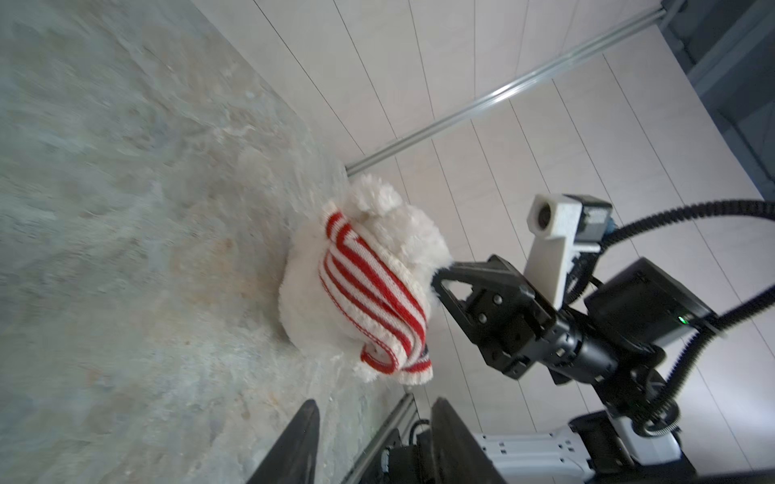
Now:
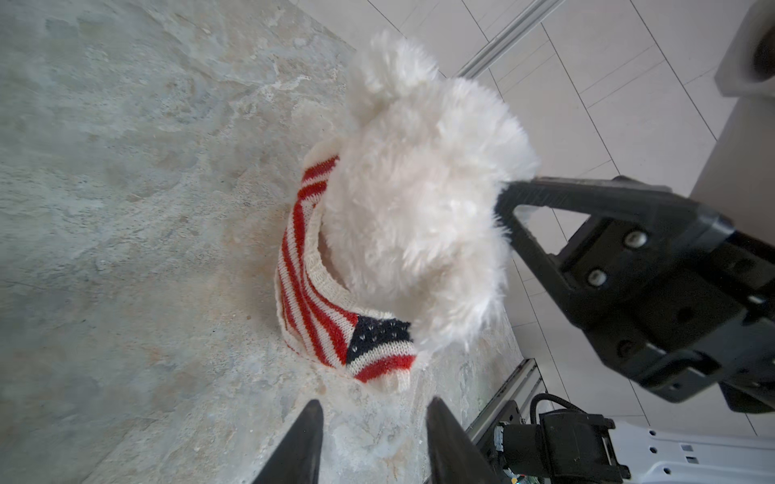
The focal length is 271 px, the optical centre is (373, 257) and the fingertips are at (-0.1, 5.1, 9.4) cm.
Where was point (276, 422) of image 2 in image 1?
[204, 445]
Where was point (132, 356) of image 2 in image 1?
[70, 375]
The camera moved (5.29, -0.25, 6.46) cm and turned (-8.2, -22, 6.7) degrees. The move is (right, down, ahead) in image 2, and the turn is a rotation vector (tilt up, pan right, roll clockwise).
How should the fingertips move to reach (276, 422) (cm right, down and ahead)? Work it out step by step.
Match in image 1: (204, 445)
Lens distortion: small
With the camera's turn undone = (204, 445) rotated by (8.2, 22, -6.7) degrees = (348, 383)
Disparity in x = 348 − 276 = 72 px
Pixels from centre = 348 − 373 = -25 px
Depth = (focal length × move right − pixels from centre × move ahead) ÷ disparity = (271 × 5.29 − (-25) × 6.46) ÷ 72 = (1433.59 − (-161.5)) ÷ 72 = 1595.09 ÷ 72 = 22.2 cm
Right of the camera ≈ -7.9 cm
Down from the camera ≈ 12.6 cm
Offset = (right, down, depth) − fingertips = (-7.9, 12.6, 22.2) − (-0.1, 5.1, 9.4) = (-7.8, 7.5, 12.8) cm
If I closed now, would that point be between the fingertips? no
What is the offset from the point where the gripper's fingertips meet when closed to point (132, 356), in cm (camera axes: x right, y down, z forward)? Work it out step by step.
Match in image 1: (70, 375)
Lens distortion: small
With the camera's turn undone = (70, 375) rotated by (8.2, 22, -6.7) degrees = (256, 328)
Disparity in x = 256 − 132 = 124 px
Pixels from centre = 256 − 373 = -117 px
Depth = (focal length × move right − pixels from centre × move ahead) ÷ disparity = (271 × 5.29 − (-117) × 6.46) ÷ 124 = (1433.59 − (-755.82)) ÷ 124 = 2189.41 ÷ 124 = 17.7 cm
Right of the camera ≈ -15.8 cm
Down from the camera ≈ 6.0 cm
Offset = (right, down, depth) − fingertips = (-15.8, 6.0, 17.7) − (-0.1, 5.1, 9.4) = (-15.7, 0.9, 8.3) cm
If I closed now, would that point be between the fingertips? no
